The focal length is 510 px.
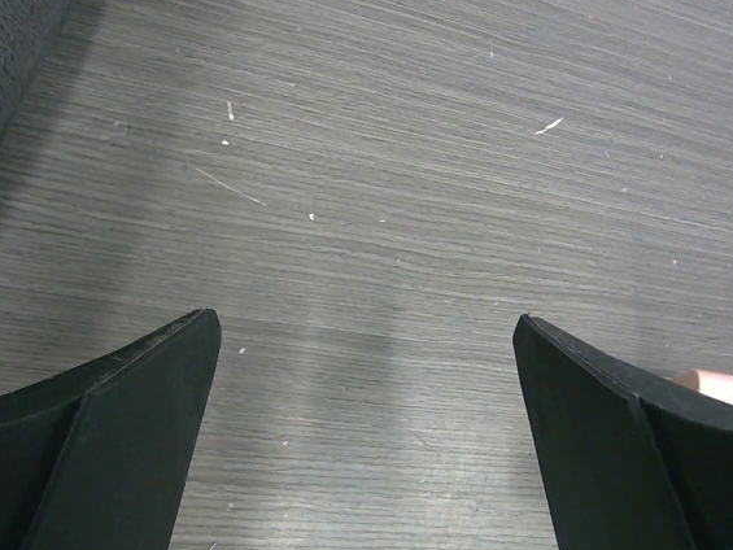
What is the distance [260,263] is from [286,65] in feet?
0.358

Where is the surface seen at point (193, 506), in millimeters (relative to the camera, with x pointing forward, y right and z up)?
(213, -72, -97)

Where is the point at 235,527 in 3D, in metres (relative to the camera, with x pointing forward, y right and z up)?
(0.216, -0.055, -0.107)

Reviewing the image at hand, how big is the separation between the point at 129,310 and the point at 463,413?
0.537 ft

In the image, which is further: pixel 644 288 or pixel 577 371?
pixel 644 288

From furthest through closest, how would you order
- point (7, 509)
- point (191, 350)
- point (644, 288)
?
point (644, 288) > point (191, 350) > point (7, 509)

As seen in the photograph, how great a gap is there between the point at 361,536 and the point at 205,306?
124 mm

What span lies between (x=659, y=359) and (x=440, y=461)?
14.7 cm

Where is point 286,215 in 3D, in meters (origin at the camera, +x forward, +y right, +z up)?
(0.250, -0.039, 0.029)

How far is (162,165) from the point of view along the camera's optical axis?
0.785ft

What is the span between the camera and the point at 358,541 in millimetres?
227

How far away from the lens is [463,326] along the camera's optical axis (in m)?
0.262

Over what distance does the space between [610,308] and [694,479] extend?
9.53 inches

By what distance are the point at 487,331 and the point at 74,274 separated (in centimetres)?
19.7

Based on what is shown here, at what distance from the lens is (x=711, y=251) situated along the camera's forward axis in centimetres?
31.8

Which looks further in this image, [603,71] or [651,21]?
[651,21]

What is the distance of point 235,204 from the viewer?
245mm

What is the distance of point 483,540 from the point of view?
242 mm

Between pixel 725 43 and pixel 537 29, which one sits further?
pixel 725 43

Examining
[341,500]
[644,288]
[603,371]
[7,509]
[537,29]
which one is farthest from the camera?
[537,29]

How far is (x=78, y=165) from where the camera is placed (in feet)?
0.752

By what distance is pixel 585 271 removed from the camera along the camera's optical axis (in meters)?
0.289

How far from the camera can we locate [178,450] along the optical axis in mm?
120
